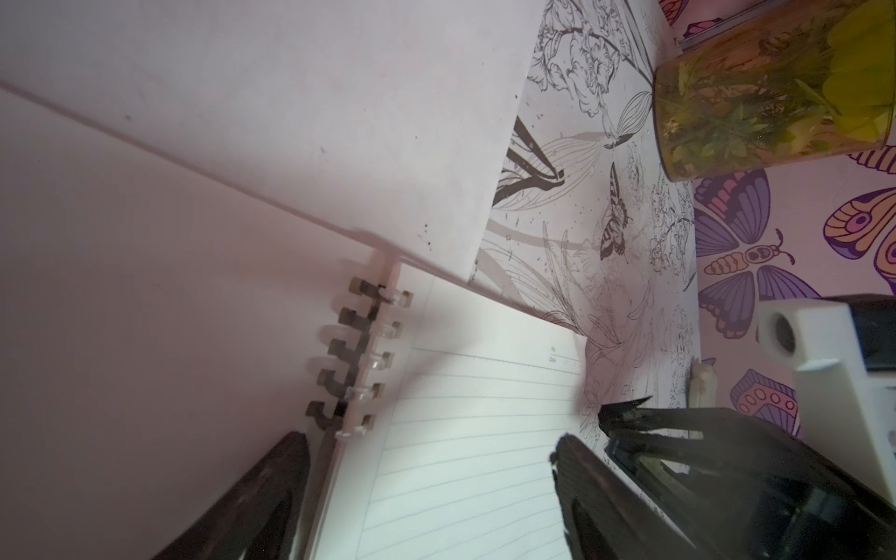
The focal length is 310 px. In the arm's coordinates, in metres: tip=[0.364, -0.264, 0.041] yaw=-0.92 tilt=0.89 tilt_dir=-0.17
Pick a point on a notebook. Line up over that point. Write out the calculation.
Notebook: pixel (440, 485)
Where the gripper would land: (390, 429)
Offset right in the image ~ 0.027 m
Offset up in the image ~ -0.028 m
Image right, in the arm's axes = (cos(yaw), sin(yaw)) = (cos(-0.92), sin(-0.92)) = (0.606, -0.796)
Image up, in the arm's axes = (-sin(yaw), cos(yaw)) = (0.796, 0.606)
Move = offset right * image right + offset up * image up = 0.027 * (0.606, -0.796) + (-0.028) * (0.796, 0.606) = (-0.006, -0.038) m
Goal = tip + move = (0.364, -0.264) + (-0.006, -0.038) = (0.358, -0.302) m
Distance to move = sqrt((-0.006)**2 + (-0.038)**2) = 0.038 m
Lined up already (within 0.02 m)? 0.038 >= 0.02, so no
